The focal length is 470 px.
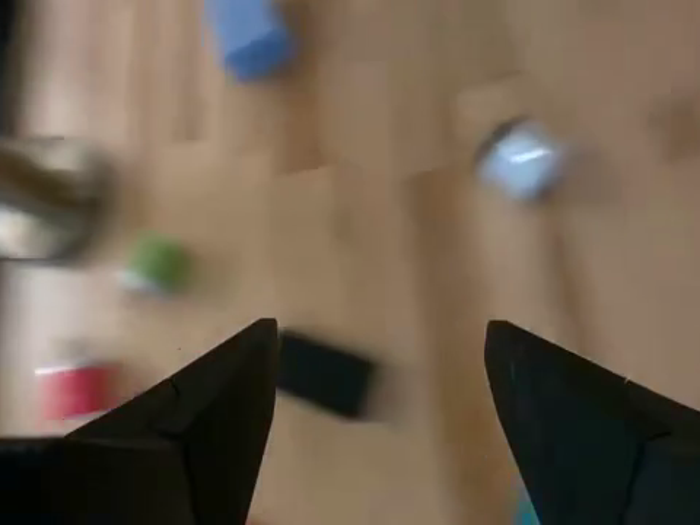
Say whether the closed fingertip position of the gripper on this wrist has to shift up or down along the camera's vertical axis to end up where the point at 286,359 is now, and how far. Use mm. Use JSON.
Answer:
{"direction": "down", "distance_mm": 33}

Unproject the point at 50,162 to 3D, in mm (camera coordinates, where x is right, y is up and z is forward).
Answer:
(-218, 73, 339)

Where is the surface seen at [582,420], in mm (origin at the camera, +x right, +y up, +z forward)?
(35, -24, 70)

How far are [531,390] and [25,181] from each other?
0.343 meters

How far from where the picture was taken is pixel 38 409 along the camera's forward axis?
1.014 feet

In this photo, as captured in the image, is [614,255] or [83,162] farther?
[83,162]

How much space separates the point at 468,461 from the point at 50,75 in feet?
1.421

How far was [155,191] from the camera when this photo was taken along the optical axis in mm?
332

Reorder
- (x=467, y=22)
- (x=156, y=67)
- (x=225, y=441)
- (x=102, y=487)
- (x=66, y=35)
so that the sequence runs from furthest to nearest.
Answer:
(x=66, y=35) → (x=156, y=67) → (x=467, y=22) → (x=225, y=441) → (x=102, y=487)

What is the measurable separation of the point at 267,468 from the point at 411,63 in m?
0.263

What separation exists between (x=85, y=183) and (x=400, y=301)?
23.7 cm

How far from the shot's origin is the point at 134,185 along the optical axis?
13.30 inches

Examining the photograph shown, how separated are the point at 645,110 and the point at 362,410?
0.227 m

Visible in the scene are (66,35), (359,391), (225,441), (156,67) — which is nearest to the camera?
(225,441)

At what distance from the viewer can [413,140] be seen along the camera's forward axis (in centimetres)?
29.2

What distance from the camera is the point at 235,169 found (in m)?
0.319

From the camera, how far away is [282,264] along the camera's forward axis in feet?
0.959

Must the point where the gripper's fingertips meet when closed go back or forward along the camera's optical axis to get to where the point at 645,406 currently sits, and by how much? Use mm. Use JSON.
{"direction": "back", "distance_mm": 43}

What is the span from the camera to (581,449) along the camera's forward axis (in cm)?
7.1

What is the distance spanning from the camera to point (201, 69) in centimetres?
35.1

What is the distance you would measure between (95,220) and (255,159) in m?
0.126

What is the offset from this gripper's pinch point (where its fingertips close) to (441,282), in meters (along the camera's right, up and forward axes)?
(0.042, 0.009, 0.155)

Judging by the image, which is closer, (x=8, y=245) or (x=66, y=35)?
(x=8, y=245)

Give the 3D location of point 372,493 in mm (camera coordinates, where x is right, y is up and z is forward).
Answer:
(12, -120, 244)

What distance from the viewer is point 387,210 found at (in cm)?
28.4

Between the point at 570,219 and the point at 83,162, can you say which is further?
the point at 83,162

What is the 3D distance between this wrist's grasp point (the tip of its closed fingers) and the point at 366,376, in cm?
14.3
